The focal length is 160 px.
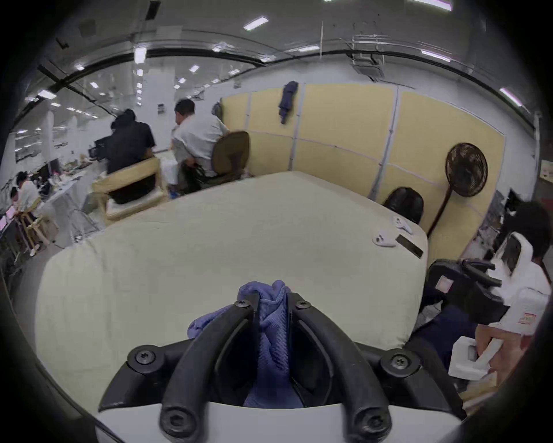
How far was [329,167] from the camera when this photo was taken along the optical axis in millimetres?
1473

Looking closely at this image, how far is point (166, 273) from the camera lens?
424 mm

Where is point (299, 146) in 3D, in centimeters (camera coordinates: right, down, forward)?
(24.9, -83.2, 165.1)

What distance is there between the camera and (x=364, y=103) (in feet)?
3.291

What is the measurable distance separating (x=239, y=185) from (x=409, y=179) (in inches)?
49.76

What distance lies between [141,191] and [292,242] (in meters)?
1.034

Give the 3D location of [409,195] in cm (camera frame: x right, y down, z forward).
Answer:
(89.8, -18.5, 85.9)

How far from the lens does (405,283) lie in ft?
1.477

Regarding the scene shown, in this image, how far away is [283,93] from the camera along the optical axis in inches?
57.65

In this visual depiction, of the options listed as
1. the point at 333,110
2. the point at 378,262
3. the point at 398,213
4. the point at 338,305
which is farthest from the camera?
the point at 333,110

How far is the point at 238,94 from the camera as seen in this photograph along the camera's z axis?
208.8cm

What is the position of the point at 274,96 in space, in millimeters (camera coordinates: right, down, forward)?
(-31, -1572, 1649)

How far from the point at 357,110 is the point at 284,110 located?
829 millimetres

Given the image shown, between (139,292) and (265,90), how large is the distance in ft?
7.844

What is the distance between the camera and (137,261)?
1.425 ft

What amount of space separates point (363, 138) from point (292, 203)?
0.929 metres

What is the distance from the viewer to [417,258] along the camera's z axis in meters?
0.559

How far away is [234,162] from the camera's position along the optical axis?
4.427 feet

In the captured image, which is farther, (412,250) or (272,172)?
(272,172)

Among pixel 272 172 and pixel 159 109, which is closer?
pixel 272 172

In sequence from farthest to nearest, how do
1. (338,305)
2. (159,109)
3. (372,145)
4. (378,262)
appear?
1. (159,109)
2. (372,145)
3. (378,262)
4. (338,305)

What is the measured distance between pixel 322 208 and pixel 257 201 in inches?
13.43

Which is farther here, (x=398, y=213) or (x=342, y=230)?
(x=398, y=213)
